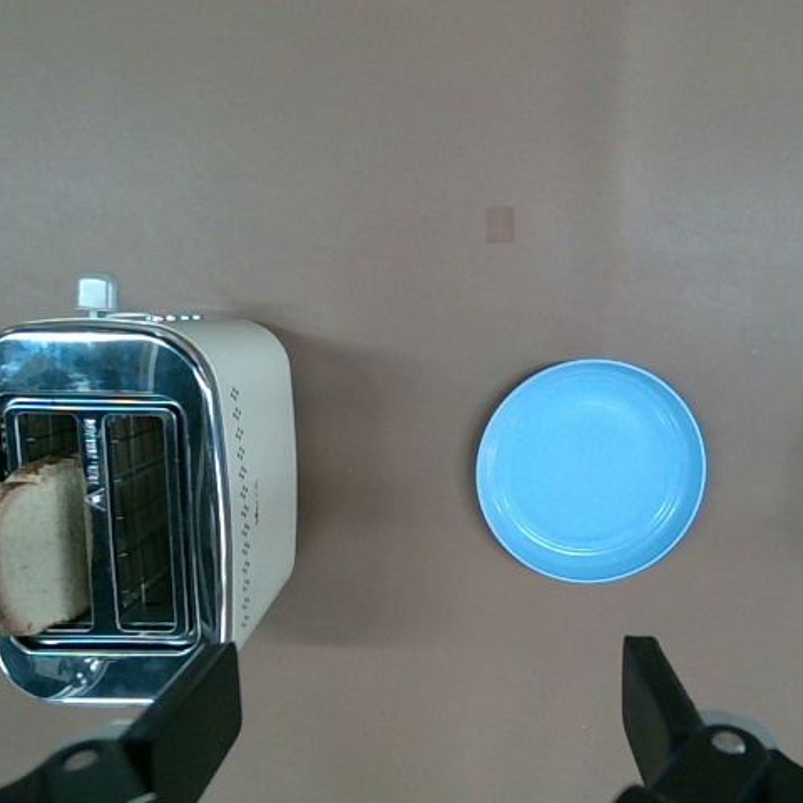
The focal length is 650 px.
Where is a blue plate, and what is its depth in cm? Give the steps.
Position in the image: (593, 452)
Opposite edges: (477, 470), (705, 470)
Size in pixels = 705 − 477 = 228 px
Actual size ≈ 19.7 cm
Distance = focal length × actual size / size in pixels = 650 × 19.7 / 228 = 56.2 cm
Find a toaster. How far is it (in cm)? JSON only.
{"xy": [173, 405], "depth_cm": 38.4}
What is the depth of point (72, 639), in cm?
40.6
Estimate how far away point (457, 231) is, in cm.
54.8
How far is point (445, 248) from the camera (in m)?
0.550
